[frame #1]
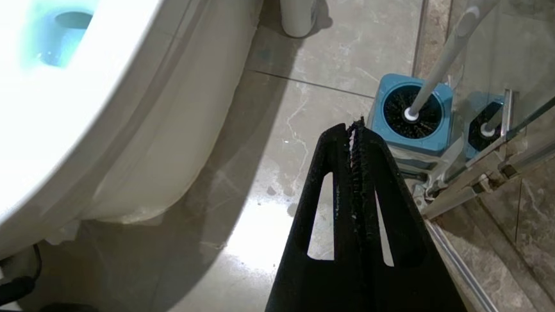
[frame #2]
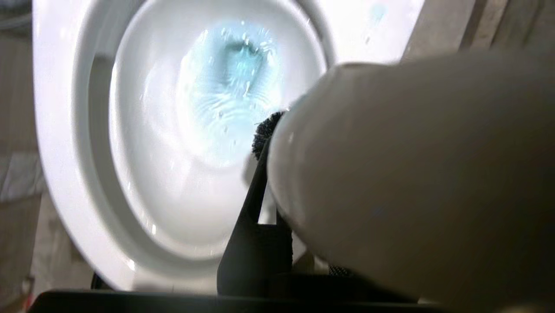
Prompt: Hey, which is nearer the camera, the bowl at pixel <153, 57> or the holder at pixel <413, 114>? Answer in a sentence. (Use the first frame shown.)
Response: Of the bowl at pixel <153, 57> and the holder at pixel <413, 114>, the shallower in depth is the bowl.

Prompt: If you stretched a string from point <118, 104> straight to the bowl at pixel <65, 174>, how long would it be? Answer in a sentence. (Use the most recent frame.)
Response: distance from point <118, 104> to the bowl at pixel <65, 174> is roughly 10.5 cm

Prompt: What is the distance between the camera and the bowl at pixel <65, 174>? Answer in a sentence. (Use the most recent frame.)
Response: The distance from the camera to the bowl at pixel <65, 174> is 31.5 cm.

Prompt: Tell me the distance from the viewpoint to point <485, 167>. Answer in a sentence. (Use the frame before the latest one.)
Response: Point <485, 167> appears at a camera distance of 39.0 cm.

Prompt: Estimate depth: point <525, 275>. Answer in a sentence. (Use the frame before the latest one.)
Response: The estimated depth of point <525, 275> from the camera is 59.4 cm.

